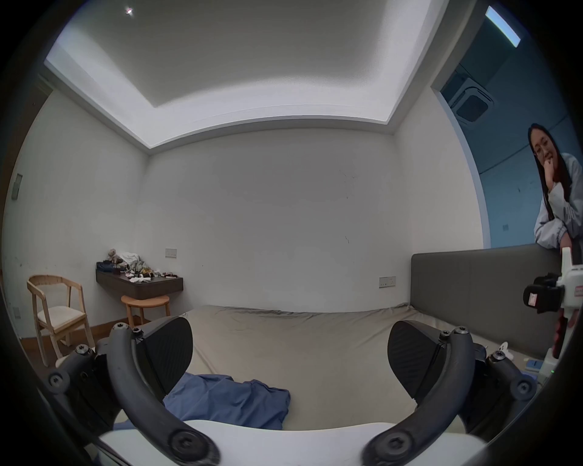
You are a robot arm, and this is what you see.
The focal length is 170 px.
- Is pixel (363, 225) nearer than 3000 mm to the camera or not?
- Yep
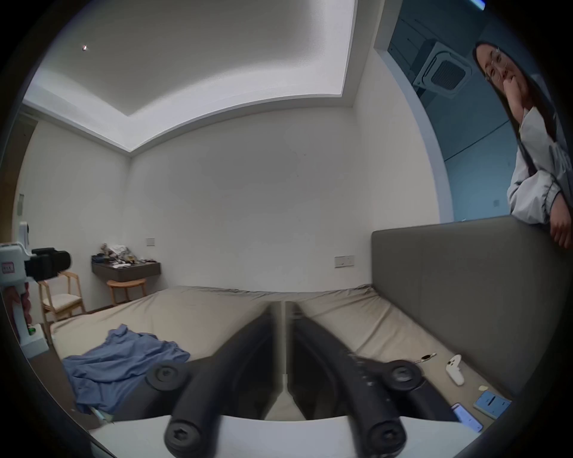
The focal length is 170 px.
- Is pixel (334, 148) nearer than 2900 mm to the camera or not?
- Yep
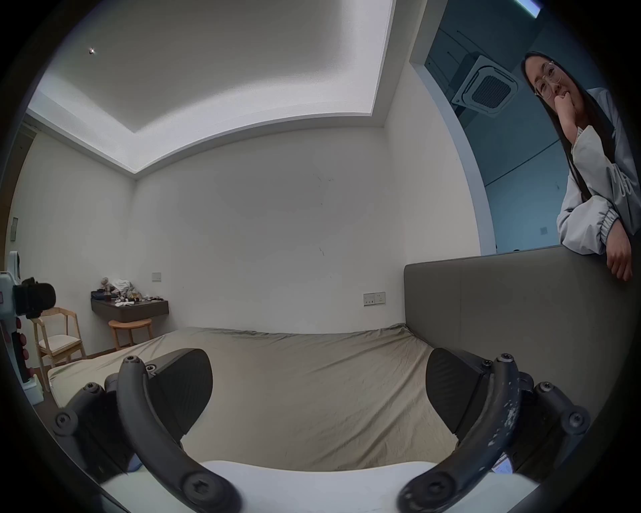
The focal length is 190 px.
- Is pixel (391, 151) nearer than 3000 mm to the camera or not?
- Yep
